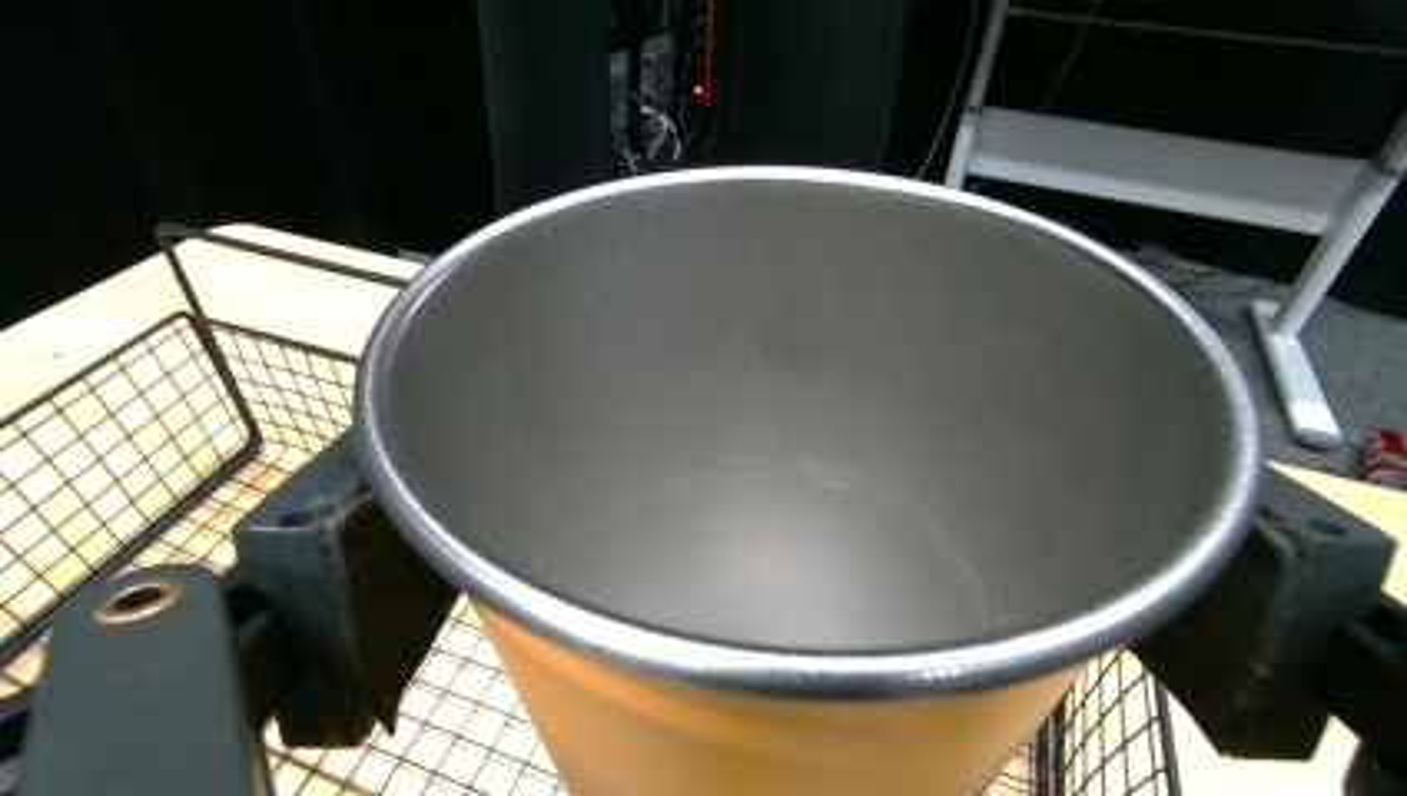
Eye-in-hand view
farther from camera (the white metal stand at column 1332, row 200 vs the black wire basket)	white metal stand
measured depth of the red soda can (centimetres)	124.6
